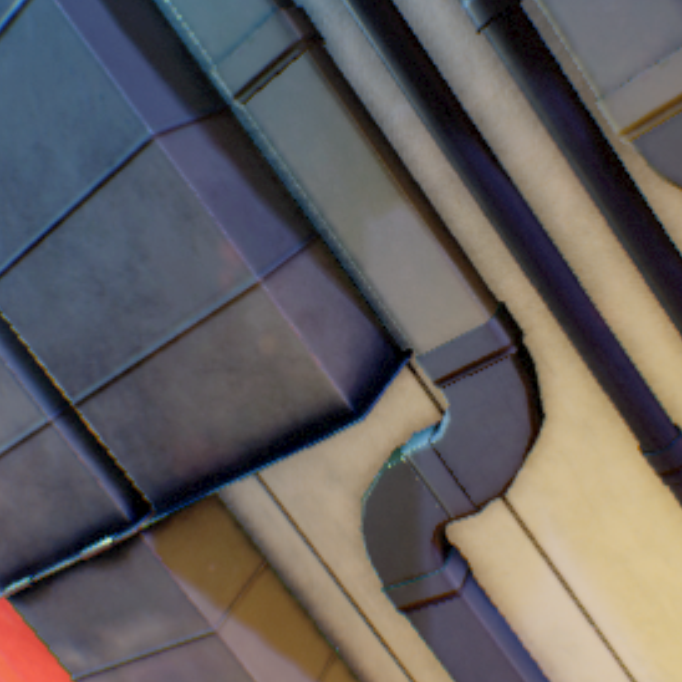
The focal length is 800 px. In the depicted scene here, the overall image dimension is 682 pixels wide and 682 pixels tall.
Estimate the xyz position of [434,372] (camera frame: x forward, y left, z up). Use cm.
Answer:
(257, -31, -9)

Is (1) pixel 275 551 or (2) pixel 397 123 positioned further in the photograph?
(1) pixel 275 551

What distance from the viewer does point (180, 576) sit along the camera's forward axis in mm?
3121

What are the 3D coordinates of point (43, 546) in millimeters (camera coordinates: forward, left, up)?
(3379, 1183, -811)

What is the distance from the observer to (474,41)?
86.1 inches

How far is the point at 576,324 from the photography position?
223cm

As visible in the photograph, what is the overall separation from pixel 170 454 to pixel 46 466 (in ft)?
2.06

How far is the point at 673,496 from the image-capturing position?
7.82 feet

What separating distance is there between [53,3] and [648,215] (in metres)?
1.71

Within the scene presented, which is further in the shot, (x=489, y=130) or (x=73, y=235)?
(x=73, y=235)

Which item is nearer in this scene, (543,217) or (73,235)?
(543,217)

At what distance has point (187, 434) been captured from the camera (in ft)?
8.94

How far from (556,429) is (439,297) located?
2.08 ft

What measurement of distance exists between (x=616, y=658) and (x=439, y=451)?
1093 mm

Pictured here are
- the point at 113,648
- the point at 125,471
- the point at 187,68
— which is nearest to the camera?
the point at 187,68

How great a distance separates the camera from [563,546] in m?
2.87

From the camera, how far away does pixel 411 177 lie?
2.42 metres

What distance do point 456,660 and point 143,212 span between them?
2.06 metres

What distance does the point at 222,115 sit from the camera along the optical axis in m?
2.50

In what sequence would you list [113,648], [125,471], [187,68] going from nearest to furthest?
[187,68]
[125,471]
[113,648]

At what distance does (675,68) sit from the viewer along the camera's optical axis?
70.7 inches

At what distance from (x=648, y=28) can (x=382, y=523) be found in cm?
193

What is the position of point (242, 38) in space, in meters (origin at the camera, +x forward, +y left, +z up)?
(2.33, 0.29, 0.91)
